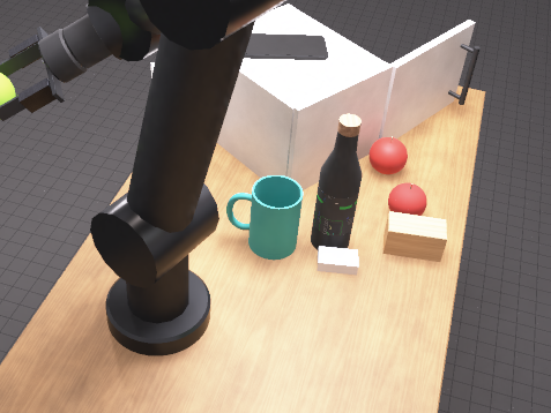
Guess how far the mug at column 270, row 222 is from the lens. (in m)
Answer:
approx. 1.12 m
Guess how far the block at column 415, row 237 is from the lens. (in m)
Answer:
approx. 1.16 m
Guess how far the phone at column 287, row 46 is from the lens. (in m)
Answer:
approx. 1.27 m
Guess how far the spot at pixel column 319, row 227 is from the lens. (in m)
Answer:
approx. 1.16 m
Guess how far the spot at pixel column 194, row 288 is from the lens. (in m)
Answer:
approx. 1.07 m
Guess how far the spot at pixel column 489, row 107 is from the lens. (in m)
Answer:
approx. 2.74 m
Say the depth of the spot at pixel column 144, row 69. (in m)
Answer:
approx. 2.76 m
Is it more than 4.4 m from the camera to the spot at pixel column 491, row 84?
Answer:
no
